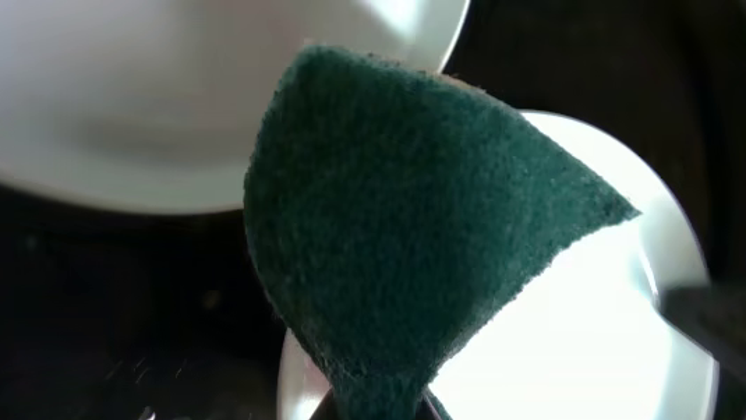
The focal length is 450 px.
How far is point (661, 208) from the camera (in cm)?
19.5
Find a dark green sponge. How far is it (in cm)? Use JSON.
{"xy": [419, 201], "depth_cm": 7.1}
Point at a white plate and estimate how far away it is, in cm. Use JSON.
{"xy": [576, 385], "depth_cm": 19.4}
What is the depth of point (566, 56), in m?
0.190
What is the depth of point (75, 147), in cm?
12.8
